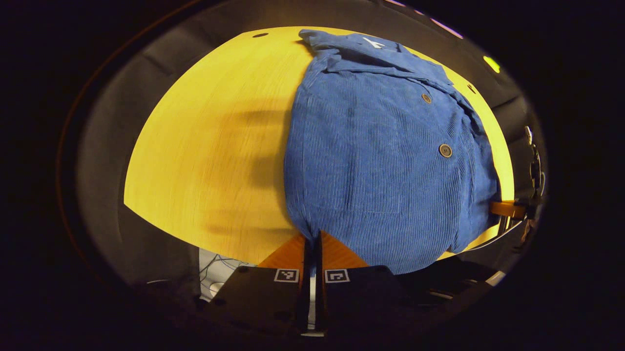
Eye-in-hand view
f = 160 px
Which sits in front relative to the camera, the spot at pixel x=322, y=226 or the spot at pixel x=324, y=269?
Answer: the spot at pixel x=324, y=269
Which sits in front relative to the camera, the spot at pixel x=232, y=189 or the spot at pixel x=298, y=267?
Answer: the spot at pixel x=298, y=267
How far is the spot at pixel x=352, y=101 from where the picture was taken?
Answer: 6.6 inches
